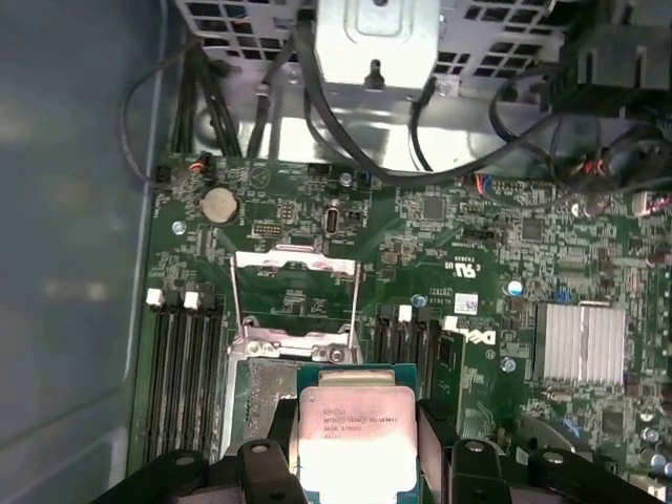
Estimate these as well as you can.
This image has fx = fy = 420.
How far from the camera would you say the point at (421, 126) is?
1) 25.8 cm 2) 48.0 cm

1)

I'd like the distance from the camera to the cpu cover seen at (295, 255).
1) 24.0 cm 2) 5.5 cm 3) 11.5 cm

1)

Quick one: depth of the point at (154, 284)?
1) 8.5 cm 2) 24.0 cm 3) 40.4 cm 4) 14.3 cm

2)

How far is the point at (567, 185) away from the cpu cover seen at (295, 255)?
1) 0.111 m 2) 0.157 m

2)

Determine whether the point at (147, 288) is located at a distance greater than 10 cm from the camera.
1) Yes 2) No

1)

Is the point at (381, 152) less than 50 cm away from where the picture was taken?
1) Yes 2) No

1)

